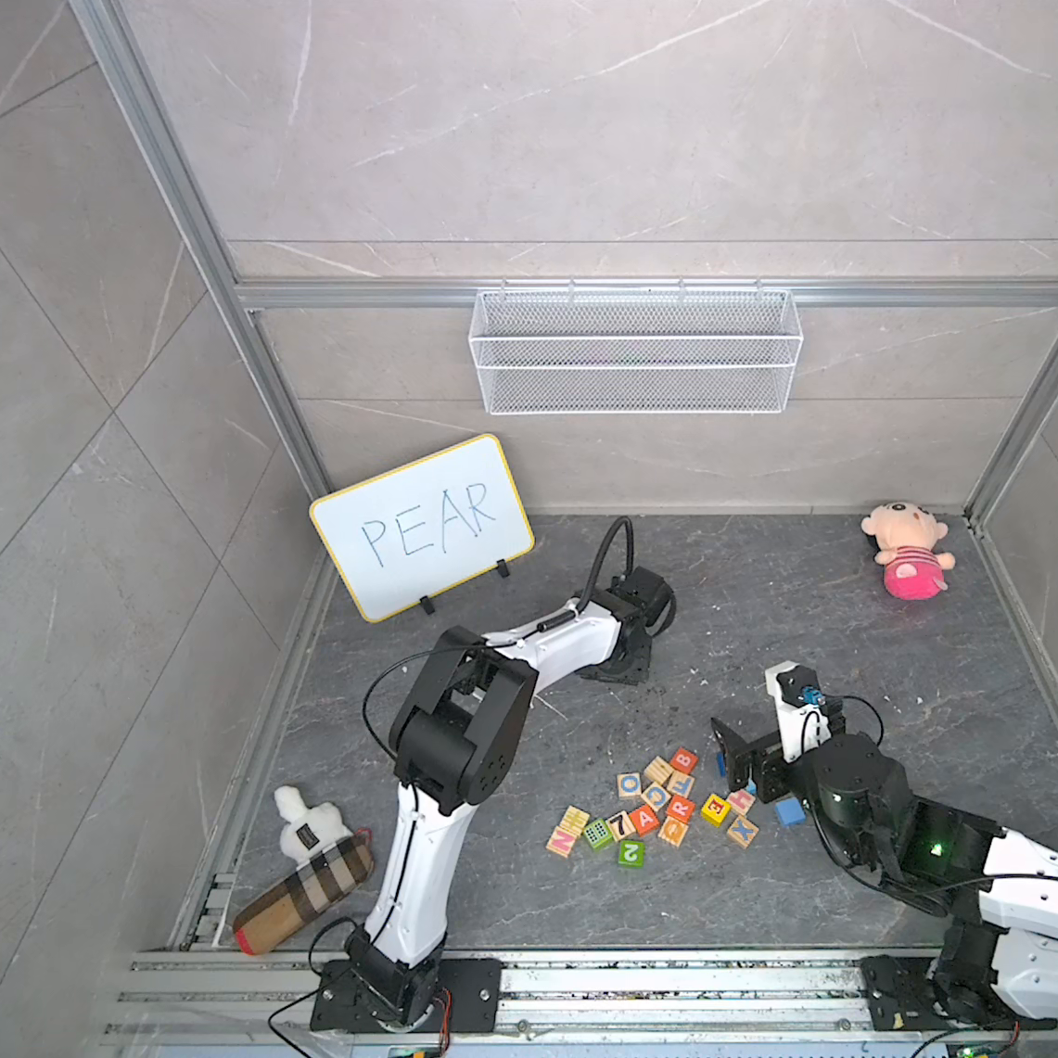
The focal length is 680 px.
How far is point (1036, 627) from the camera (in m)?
1.14
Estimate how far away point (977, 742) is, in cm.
95.6
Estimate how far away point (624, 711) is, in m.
0.98
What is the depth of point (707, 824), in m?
0.88
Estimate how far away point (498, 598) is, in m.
1.11
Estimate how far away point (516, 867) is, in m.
0.84
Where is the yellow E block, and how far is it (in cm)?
(716, 810), 87.3 cm
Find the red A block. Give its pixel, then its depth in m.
(645, 820), 0.865 m
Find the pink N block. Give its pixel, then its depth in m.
(561, 840), 0.854 m
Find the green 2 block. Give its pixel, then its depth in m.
(631, 854), 0.839 m
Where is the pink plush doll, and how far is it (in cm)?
(907, 536), 111.3 cm
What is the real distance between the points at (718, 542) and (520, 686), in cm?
70.2
